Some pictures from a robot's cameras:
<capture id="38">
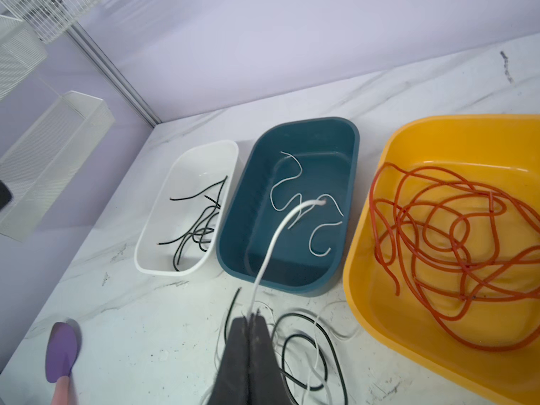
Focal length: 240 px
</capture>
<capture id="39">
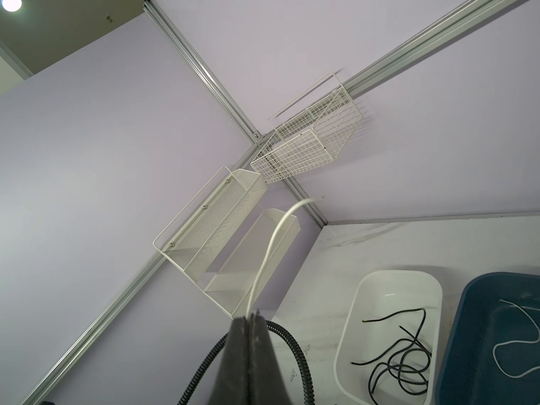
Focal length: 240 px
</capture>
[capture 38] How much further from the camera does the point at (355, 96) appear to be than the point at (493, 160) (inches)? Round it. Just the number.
6
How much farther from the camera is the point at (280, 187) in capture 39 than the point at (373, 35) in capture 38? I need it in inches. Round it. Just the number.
19
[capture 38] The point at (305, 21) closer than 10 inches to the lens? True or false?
false
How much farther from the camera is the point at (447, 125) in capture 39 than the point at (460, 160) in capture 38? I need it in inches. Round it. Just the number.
8
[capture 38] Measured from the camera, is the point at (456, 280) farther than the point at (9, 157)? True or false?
false
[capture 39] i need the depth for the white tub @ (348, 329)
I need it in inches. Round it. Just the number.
21
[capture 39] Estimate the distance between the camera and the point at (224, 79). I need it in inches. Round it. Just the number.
30
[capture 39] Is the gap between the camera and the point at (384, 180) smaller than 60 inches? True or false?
true
